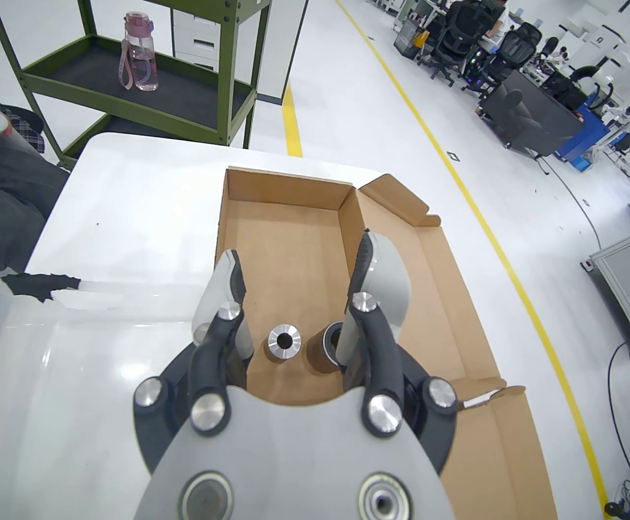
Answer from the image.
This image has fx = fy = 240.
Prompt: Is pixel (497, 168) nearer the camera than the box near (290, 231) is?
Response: No.

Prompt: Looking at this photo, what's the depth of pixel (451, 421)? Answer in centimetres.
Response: Looks like 6.3 cm.

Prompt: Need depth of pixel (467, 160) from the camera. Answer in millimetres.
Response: Roughly 2266 mm from the viewpoint.

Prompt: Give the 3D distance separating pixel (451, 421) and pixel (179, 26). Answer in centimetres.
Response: Roughly 201.1 cm.

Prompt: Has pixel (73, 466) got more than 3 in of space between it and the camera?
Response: Yes.

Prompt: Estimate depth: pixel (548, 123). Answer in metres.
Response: Depth: 2.590 m.

